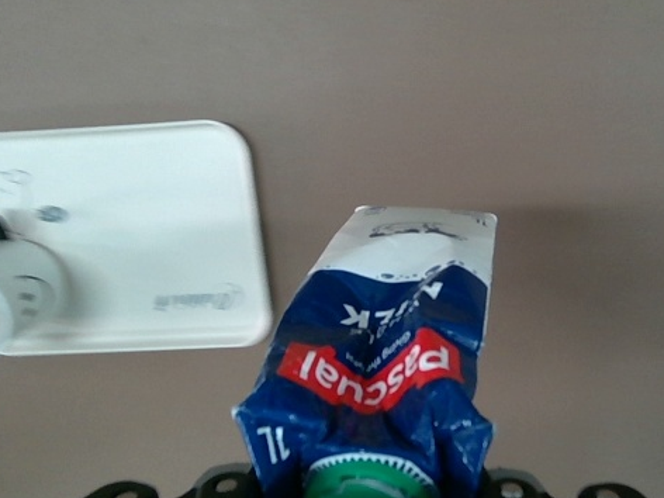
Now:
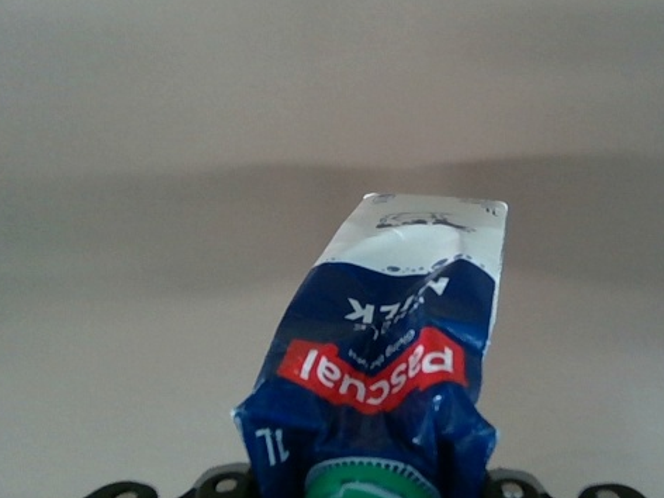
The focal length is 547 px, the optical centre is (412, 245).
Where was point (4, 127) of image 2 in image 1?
[373, 165]
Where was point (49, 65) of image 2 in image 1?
[418, 120]
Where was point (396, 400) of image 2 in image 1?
moved
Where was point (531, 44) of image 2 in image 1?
out of view
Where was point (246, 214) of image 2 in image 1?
[533, 230]
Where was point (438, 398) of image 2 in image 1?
moved
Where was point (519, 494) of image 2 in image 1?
on the gripper
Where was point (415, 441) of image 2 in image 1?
moved
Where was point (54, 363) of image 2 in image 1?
hidden
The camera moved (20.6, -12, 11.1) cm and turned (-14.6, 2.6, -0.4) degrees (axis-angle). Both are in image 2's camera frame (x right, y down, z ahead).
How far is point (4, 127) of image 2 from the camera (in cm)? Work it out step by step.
Same point in image 1: (373, 165)
Lens distortion: small
With the camera's turn undone = (373, 165) rotated by (14.6, -2.6, 0.4) degrees = (345, 13)
Shift in x = 345 - 4 = 341 px
Pixels from centre = 345 - 412 = -67 px
Depth = (focal length * move right - pixels from centre * move ahead) / shift = (547 * 20.6 - (-67) * 11.1) / 341 = (11268.2 - (-743.7)) / 341 = 12011.9 / 341 = 35.2 cm
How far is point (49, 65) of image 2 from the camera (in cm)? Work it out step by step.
Same point in image 1: (418, 120)
Lens distortion: small
With the camera's turn undone = (418, 120) rotated by (14.6, -2.6, 0.4) degrees = (394, -40)
Shift in x = 394 - 49 = 345 px
Pixels from centre = 394 - 412 = -18 px
Depth = (focal length * move right - pixels from centre * move ahead) / shift = (547 * 20.6 - (-18) * 11.1) / 345 = (11268.2 - (-199.8)) / 345 = 11468 / 345 = 33.2 cm
